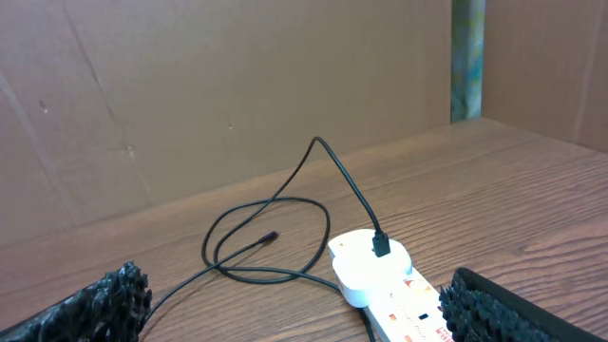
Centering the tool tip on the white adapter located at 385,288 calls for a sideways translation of 7.2 cm right.
